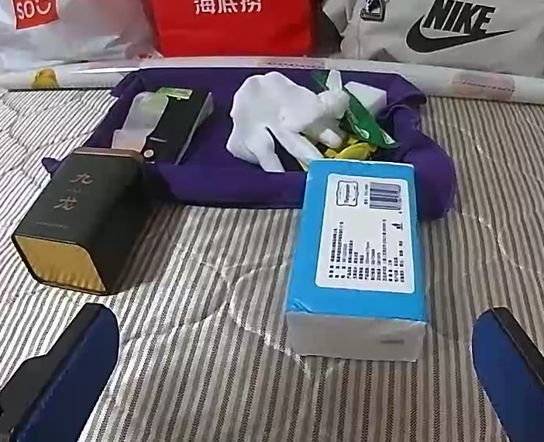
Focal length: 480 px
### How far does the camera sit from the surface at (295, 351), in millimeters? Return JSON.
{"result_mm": 326}

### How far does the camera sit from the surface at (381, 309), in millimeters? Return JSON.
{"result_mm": 288}

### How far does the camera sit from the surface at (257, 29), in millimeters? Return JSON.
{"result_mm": 622}

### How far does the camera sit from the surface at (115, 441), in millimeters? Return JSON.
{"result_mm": 291}

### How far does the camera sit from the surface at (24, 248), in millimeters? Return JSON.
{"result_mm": 358}

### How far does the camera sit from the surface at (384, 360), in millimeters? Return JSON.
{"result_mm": 323}

